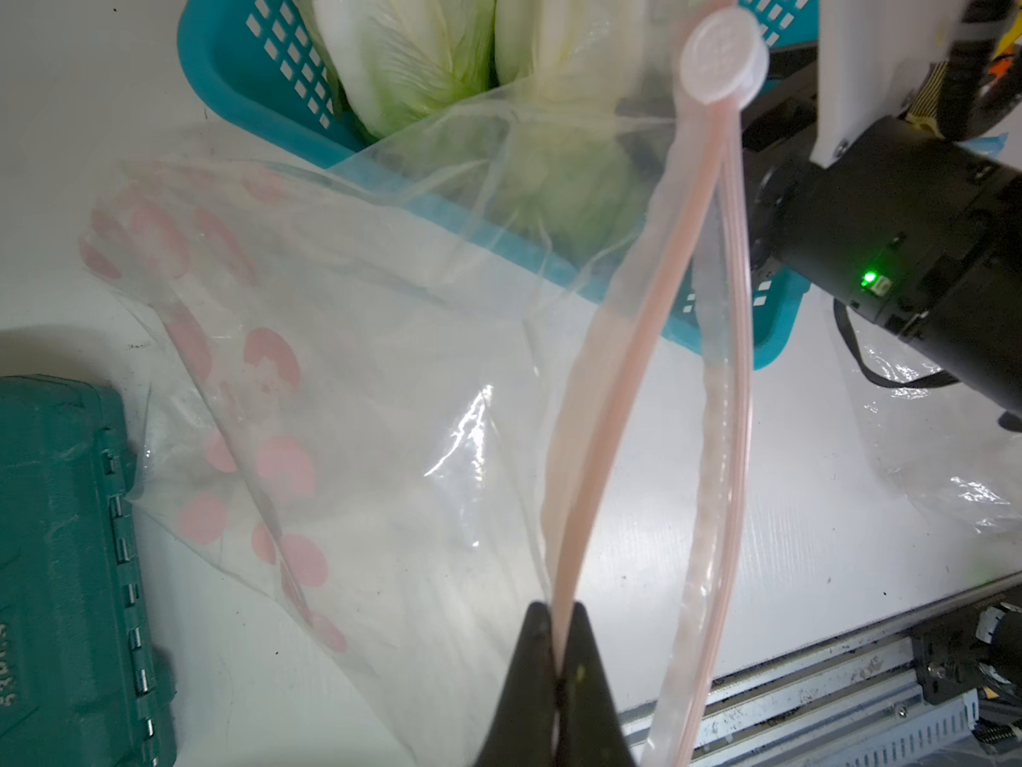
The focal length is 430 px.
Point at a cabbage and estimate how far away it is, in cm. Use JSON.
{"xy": [407, 49], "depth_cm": 22.1}
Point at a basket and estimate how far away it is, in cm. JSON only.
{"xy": [254, 70], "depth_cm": 22.8}
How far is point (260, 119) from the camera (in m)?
0.213
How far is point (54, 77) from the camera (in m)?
0.267
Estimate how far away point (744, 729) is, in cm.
37.2
